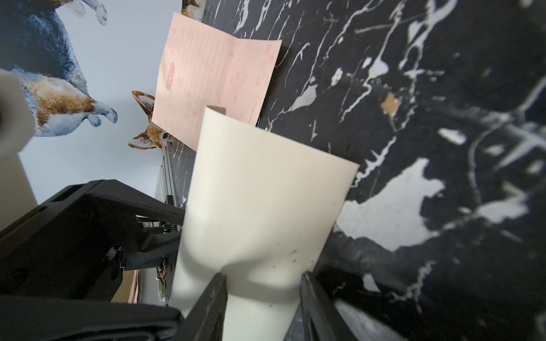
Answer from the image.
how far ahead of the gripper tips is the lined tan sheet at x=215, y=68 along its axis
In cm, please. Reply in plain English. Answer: Counting only the direction the gripper points, the lined tan sheet at x=215, y=68 is ahead of the jaw tips by 17.6 cm.
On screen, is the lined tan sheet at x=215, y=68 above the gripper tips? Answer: Yes.
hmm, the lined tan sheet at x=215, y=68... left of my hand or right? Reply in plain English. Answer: The lateral correction needed for the lined tan sheet at x=215, y=68 is to the left.
